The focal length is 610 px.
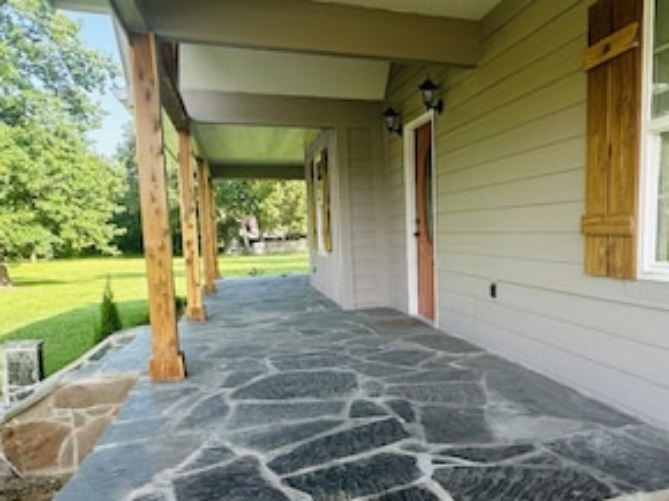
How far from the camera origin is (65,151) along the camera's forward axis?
19395mm

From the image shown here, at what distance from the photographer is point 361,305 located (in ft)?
24.4

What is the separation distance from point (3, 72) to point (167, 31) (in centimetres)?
1663

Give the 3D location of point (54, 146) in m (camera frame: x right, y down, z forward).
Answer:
(-7.37, -2.68, 18.96)

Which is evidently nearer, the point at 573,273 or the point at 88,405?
the point at 573,273

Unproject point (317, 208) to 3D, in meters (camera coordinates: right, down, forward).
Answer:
(-0.19, -0.63, 10.37)

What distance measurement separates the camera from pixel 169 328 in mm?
4193

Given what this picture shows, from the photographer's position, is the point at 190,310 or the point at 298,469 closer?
the point at 298,469

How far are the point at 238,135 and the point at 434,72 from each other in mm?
5307

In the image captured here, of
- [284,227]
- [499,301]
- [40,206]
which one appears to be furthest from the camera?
[284,227]

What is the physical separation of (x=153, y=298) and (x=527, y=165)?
251cm

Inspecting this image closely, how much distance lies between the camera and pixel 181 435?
306cm

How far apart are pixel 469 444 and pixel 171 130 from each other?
6.09m

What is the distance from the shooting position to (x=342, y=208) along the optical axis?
7505 mm

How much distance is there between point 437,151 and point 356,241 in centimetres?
214

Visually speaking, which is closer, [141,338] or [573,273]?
[573,273]

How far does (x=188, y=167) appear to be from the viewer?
267 inches

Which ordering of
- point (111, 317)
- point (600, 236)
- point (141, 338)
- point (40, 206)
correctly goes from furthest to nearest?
point (40, 206), point (111, 317), point (141, 338), point (600, 236)

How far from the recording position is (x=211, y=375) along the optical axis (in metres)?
4.36

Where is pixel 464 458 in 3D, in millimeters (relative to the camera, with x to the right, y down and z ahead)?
(549, 870, 2426)

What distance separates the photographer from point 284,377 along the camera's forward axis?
13.8 feet

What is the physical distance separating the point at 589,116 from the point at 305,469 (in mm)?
2234

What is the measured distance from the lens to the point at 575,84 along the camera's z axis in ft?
10.8
